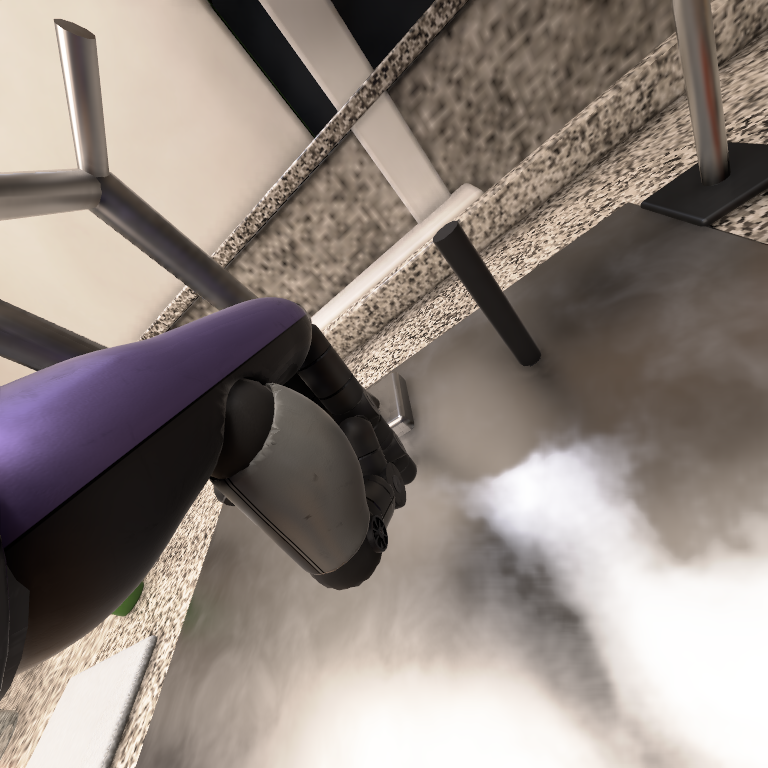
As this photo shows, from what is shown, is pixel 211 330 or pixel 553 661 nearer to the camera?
pixel 211 330

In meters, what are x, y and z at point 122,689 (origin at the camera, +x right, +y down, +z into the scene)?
(-0.366, 0.427, 0.471)

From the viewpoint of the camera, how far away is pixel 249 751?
298mm

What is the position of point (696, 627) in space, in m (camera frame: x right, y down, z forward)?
(0.161, 0.125, 0.173)

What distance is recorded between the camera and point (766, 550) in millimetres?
173

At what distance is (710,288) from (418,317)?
1.213 ft

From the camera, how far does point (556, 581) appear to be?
22.4 centimetres

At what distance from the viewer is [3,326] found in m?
0.161

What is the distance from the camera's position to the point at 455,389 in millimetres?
400

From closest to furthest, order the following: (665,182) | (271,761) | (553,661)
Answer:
1. (553,661)
2. (271,761)
3. (665,182)

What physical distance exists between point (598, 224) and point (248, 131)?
0.577m

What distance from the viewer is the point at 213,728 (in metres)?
0.339

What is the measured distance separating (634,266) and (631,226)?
0.069m

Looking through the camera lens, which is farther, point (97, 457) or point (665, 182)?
point (665, 182)

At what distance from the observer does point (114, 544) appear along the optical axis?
7.7cm

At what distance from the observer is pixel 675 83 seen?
0.444 m

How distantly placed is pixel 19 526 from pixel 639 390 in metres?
0.334

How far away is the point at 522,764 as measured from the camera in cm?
18.5

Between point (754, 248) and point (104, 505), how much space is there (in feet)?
1.402

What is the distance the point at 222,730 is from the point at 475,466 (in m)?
0.358

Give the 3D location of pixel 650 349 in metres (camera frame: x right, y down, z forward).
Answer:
(0.217, -0.028, 0.275)

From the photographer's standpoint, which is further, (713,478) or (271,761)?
(271,761)

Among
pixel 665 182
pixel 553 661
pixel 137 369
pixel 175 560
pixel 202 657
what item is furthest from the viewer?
pixel 175 560
